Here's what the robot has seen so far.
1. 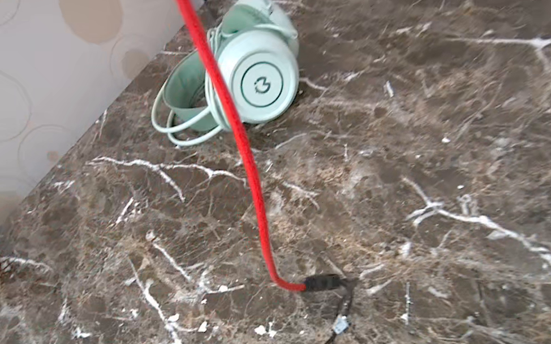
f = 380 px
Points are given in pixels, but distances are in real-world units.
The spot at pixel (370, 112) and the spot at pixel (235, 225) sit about 19.6cm from each other.
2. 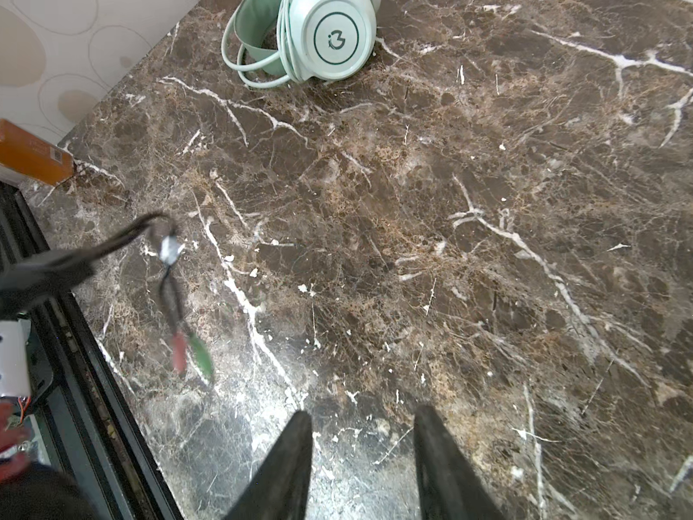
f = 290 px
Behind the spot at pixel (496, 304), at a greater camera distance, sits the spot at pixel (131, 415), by 7.9cm.
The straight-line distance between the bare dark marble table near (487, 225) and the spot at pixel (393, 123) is 15.8cm.
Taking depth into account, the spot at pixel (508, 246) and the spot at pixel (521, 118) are 13.7cm apart.
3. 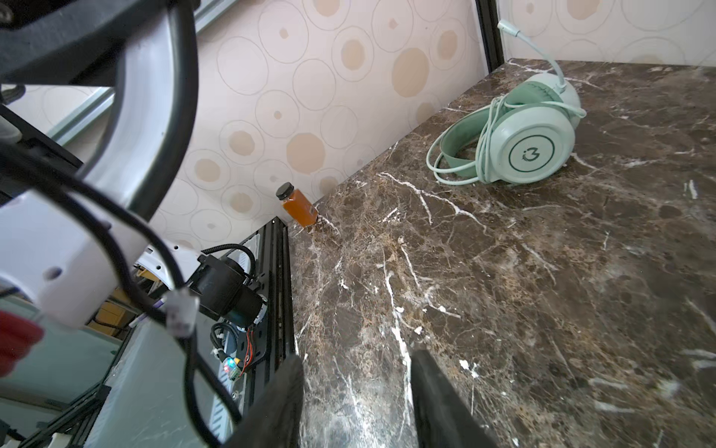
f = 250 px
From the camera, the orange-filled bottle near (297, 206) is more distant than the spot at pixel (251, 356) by 16.0cm.
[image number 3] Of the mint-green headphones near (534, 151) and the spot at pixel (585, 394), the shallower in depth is the spot at pixel (585, 394).
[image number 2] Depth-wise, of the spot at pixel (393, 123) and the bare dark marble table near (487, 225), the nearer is the bare dark marble table near (487, 225).
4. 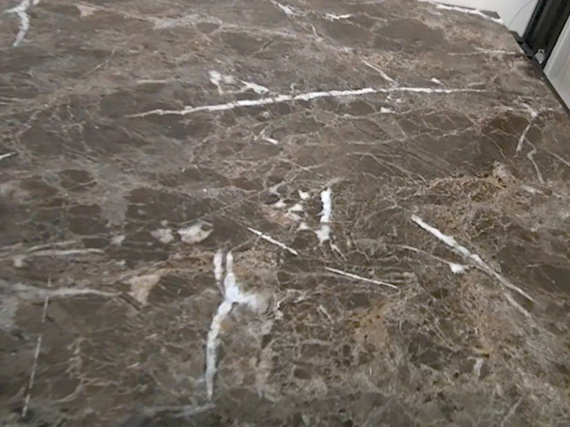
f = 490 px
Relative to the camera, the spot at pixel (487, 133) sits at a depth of 36.0cm.
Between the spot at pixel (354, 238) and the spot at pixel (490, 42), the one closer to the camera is the spot at pixel (354, 238).
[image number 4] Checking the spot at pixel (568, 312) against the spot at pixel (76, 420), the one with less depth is the spot at pixel (76, 420).
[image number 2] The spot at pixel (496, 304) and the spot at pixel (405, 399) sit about 11.4cm from each other.
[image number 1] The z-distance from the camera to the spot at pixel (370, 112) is 44.5cm.
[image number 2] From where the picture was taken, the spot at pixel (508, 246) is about 26.8cm away.
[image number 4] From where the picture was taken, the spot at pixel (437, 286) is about 26.5cm away.
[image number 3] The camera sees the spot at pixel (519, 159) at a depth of 34.3cm.
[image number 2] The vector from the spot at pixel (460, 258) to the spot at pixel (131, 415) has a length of 38.5cm.
